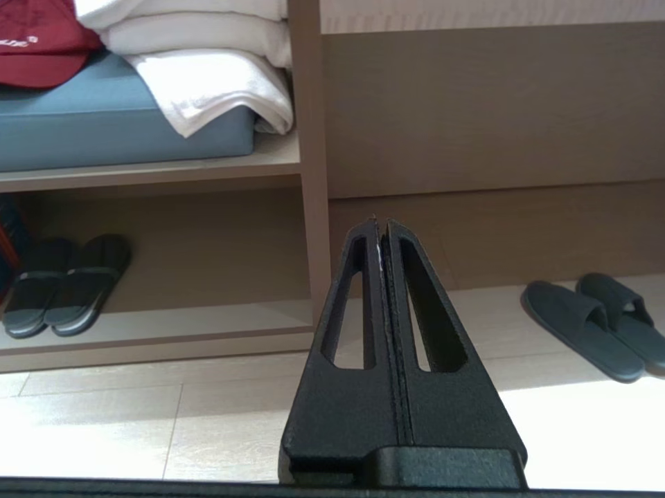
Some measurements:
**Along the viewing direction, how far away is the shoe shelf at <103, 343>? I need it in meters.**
0.860

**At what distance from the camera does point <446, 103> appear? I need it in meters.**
1.149

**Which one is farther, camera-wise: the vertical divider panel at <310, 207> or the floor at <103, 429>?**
floor

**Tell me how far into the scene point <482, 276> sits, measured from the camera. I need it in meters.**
1.059

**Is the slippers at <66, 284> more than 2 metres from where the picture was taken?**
no

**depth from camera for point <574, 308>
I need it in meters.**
0.909

